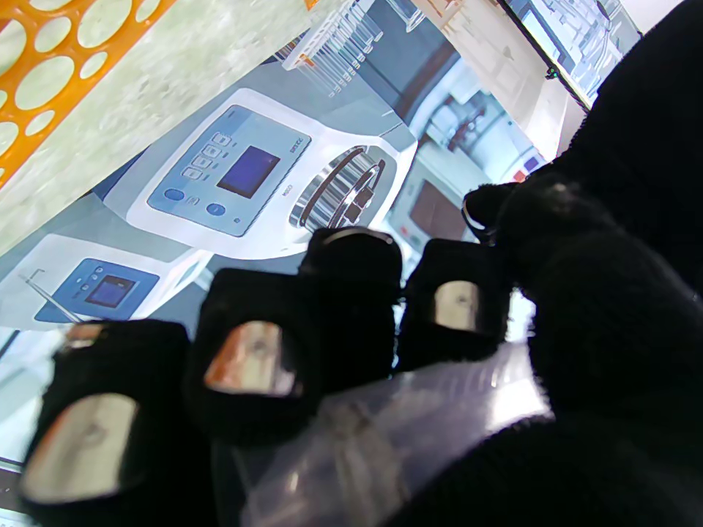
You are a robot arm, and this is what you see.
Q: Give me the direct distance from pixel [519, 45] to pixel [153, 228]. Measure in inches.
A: 99.0in.
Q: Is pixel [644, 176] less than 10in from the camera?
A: Yes.
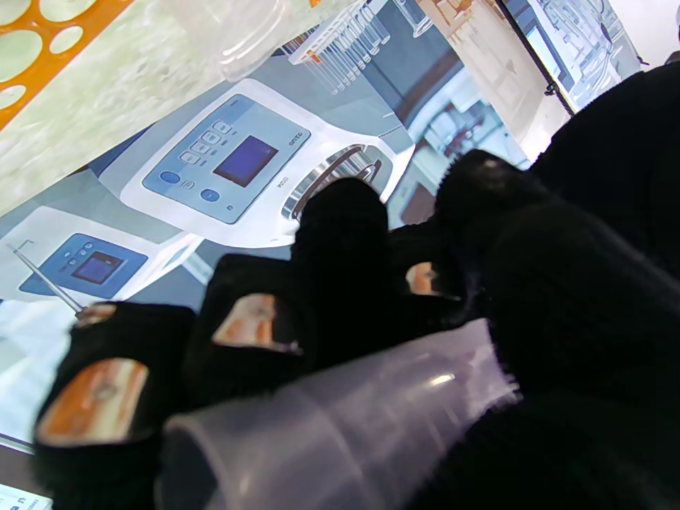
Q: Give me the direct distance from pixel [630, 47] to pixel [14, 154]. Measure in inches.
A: 125.7in.
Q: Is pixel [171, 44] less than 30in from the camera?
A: Yes.
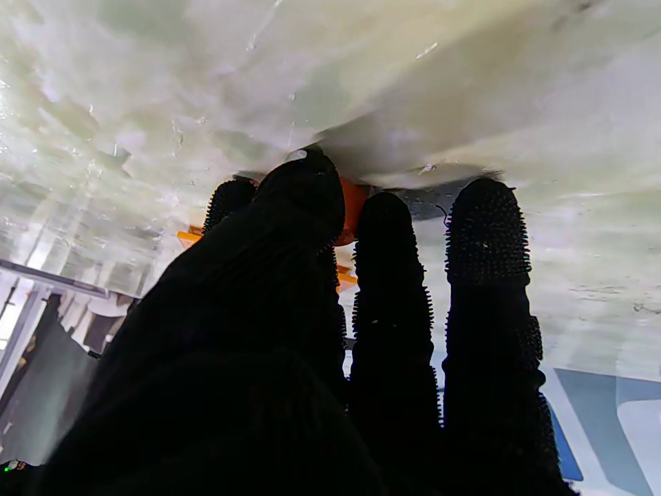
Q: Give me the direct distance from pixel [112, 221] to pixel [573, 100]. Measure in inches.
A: 9.2in.
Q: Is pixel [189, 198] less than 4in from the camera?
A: No.
